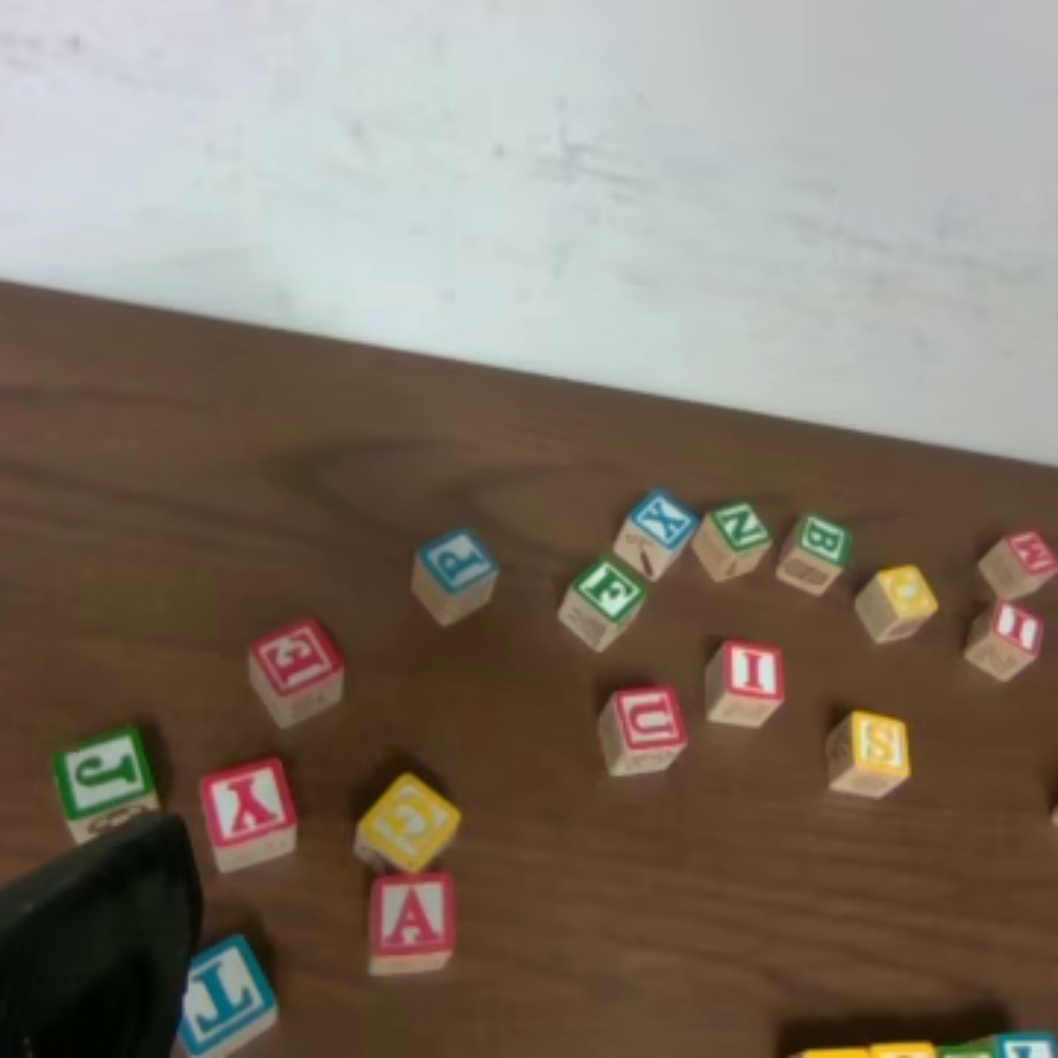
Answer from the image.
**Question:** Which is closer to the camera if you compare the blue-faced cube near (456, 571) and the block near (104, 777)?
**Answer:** The block is nearer.

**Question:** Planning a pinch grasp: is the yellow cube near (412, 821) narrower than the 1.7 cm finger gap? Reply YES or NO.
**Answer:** NO

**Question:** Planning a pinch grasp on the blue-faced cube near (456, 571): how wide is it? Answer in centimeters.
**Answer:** Around 4 cm, I'd say.

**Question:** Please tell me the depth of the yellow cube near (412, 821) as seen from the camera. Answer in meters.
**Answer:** I'd say 0.38 m.

